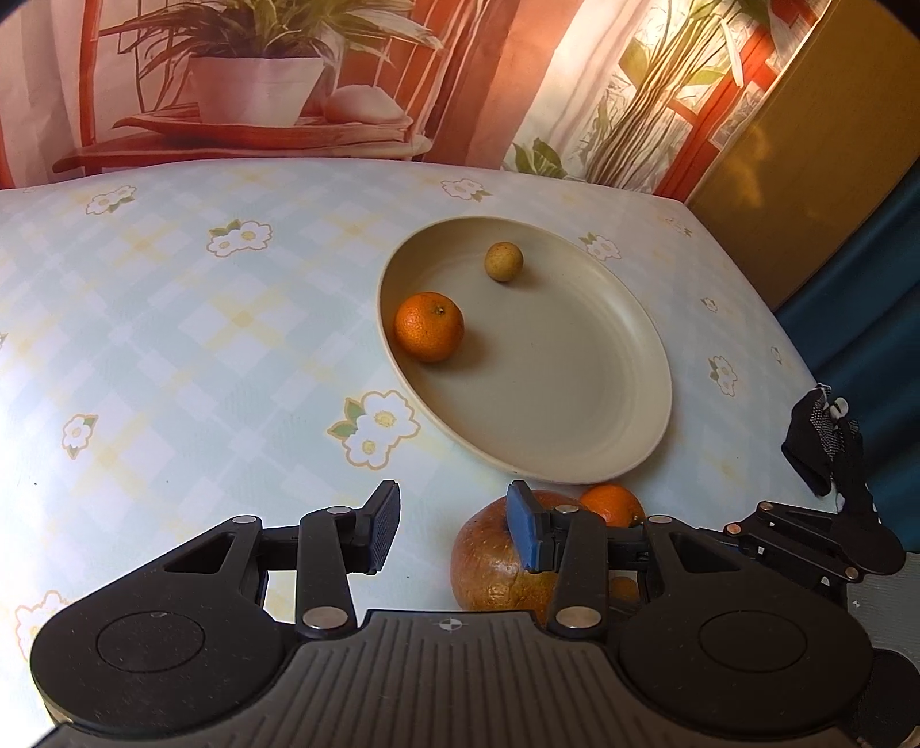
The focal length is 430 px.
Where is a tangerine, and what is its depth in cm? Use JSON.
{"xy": [613, 504], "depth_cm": 19.6}
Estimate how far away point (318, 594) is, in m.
0.07
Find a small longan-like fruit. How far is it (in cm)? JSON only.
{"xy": [505, 260], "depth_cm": 27.8}
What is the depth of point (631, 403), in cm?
26.4
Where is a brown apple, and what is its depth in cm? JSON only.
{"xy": [495, 561], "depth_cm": 14.0}
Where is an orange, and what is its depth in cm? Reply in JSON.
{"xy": [429, 327], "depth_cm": 21.7}
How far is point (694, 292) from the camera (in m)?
0.39
